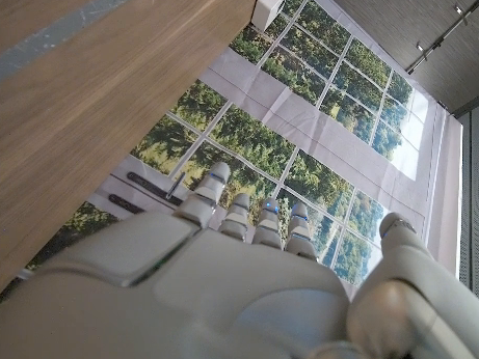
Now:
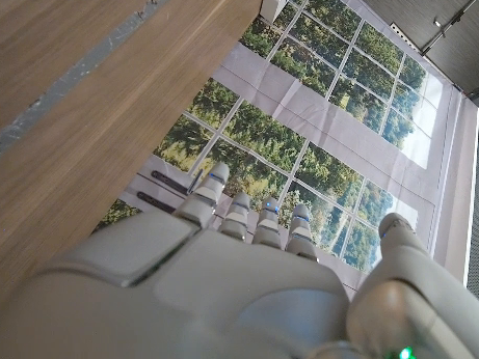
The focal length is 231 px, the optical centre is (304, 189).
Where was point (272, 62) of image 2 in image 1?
[263, 69]
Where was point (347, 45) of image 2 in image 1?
[337, 58]
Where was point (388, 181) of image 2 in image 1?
[378, 191]
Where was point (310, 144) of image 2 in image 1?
[299, 152]
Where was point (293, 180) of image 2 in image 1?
[282, 187]
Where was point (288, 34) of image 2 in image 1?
[279, 43]
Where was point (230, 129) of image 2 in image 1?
[216, 132]
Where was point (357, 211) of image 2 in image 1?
[348, 221]
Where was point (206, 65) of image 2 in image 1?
[193, 66]
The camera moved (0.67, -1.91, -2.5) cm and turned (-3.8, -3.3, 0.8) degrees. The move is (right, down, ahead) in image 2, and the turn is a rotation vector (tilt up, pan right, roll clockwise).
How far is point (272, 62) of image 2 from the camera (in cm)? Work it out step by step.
Same point in image 1: (263, 69)
Lens distortion: small, but non-square pixels can throw off triangulation
Estimated depth ~ 66.3 cm
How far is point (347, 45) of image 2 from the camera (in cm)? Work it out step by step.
Same point in image 1: (337, 58)
Lens distortion: small, but non-square pixels can throw off triangulation
Estimated depth ~ 78.9 cm
